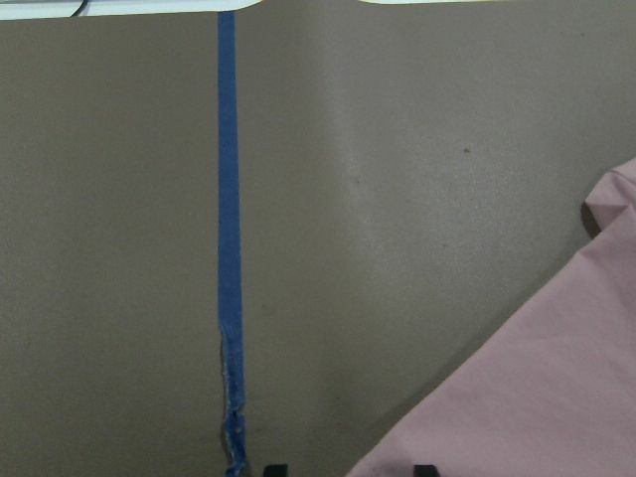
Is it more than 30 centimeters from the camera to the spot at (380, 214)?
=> nope
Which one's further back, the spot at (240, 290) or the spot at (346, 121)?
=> The farther one is the spot at (346, 121).
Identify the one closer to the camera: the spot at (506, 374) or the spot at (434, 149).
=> the spot at (506, 374)
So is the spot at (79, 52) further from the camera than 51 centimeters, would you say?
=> nope
